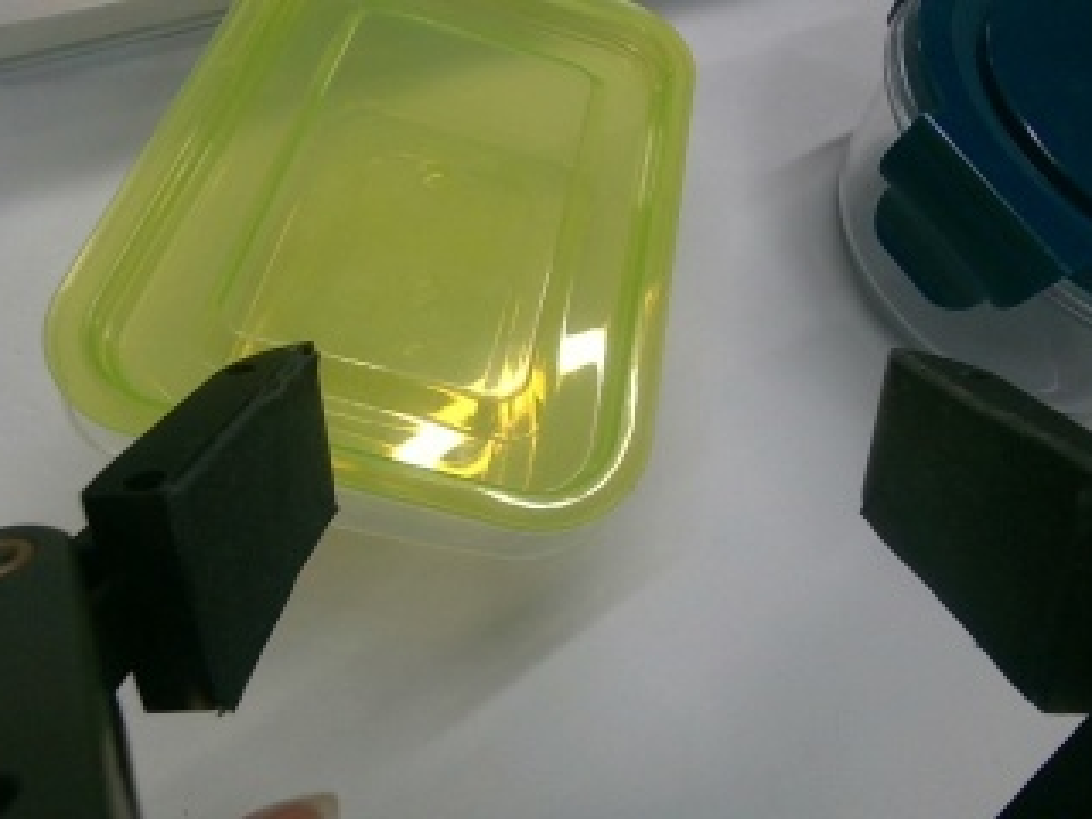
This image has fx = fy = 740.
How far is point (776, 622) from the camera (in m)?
0.182
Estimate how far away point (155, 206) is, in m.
0.144
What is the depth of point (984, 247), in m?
0.173
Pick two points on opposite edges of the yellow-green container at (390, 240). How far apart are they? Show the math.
Real span ≈ 11.4 cm
Edges: (102, 216), (672, 283)
Span in the image = √((672 - 102)² + (283 - 216)²) = 574 px
